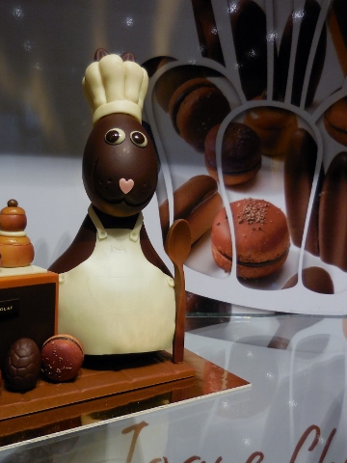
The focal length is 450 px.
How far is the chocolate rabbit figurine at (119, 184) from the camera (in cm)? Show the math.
Edge pixels: (117, 54), (115, 355)
Physical size ≈ 32.5 cm
Size in the image = √((117 − 115)² + (355 − 54)²) = 301 px
Distance = focal length × physical size ÷ size in the image = 450 × 32.5 ÷ 301 = 48.6 cm
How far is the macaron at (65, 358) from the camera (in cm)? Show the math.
Edge pixels: (61, 334), (61, 382)
Physical size ≈ 4.5 cm
Size in the image = 382 − 334 = 48 px
Distance = focal length × physical size ÷ size in the image = 450 × 4.5 ÷ 48 = 42.2 cm
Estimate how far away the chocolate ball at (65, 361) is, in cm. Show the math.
Edge pixels: (61, 334), (61, 382)
Physical size ≈ 4.5 cm
Size in the image = 382 − 334 = 48 px
Distance = focal length × physical size ÷ size in the image = 450 × 4.5 ÷ 48 = 42.2 cm
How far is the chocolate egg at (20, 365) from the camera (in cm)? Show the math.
Edge pixels: (22, 337), (22, 392)
Physical size ≈ 4.8 cm
Size in the image = 392 − 337 = 55 px
Distance = focal length × physical size ÷ size in the image = 450 × 4.8 ÷ 55 = 39.3 cm
